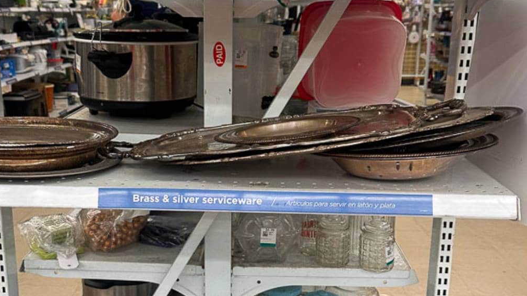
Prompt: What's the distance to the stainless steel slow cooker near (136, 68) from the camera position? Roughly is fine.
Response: I'd estimate 157 cm.

